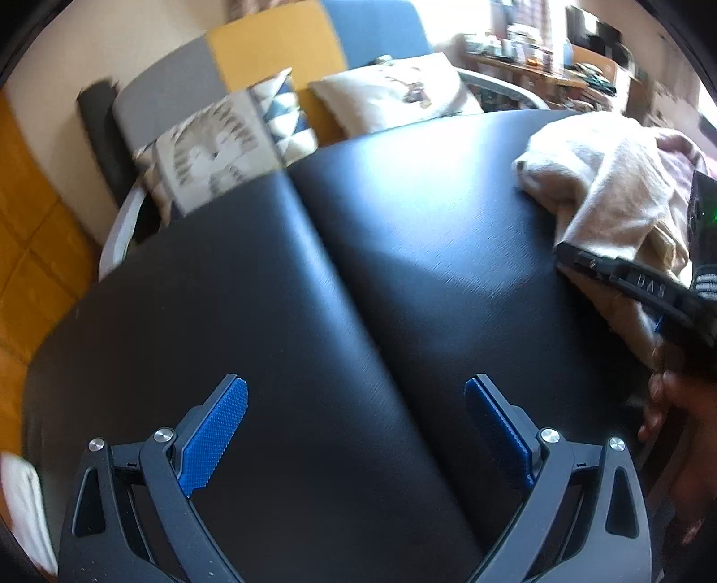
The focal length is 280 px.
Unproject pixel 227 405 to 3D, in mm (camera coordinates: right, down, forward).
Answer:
(-51, 44, 98)

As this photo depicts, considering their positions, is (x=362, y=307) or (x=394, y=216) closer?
(x=362, y=307)

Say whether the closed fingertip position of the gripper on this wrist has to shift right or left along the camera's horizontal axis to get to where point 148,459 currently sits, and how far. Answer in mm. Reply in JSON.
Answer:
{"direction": "left", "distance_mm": 59}

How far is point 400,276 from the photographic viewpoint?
0.222 m

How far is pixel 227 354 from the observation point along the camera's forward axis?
21.2cm

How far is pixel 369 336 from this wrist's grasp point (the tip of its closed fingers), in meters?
0.071

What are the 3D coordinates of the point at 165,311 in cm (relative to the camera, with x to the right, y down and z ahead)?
(-21.5, 1.6, 25.9)

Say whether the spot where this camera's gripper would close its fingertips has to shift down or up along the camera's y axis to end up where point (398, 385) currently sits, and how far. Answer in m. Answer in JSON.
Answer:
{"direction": "down", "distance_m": 0.023}

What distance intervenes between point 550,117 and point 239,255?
65.9 cm

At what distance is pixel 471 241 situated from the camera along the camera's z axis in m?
0.228

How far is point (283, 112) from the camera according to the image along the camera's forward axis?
2.031 ft

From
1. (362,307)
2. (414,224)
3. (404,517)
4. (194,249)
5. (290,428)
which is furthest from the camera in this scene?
(194,249)

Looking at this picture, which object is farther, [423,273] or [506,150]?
[506,150]

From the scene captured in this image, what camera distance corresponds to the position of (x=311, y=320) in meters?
0.215

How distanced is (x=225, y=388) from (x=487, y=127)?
0.504 metres

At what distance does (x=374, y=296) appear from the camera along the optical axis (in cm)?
21.8

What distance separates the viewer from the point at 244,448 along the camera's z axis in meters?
0.165

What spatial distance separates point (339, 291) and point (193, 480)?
182 mm

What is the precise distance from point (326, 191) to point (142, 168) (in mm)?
705

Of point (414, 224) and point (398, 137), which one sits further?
point (398, 137)

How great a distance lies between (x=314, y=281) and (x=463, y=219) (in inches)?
6.06

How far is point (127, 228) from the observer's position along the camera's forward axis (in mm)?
492

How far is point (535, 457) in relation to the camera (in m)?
0.057

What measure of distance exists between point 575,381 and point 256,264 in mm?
297

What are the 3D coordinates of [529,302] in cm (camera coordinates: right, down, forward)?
(13.7, 0.3, 18.4)

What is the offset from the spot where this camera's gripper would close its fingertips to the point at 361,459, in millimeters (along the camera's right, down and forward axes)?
(5, 65, 19)

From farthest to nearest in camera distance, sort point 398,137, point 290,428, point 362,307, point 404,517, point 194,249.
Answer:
point 398,137 → point 194,249 → point 362,307 → point 290,428 → point 404,517
